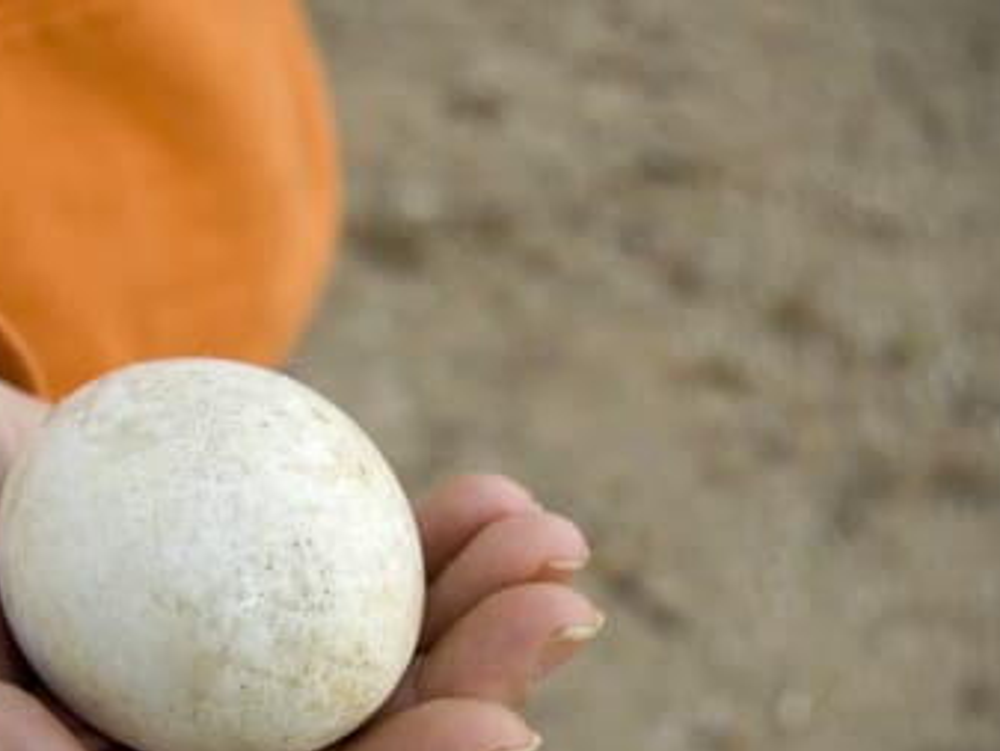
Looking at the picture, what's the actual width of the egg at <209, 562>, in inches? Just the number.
2.8
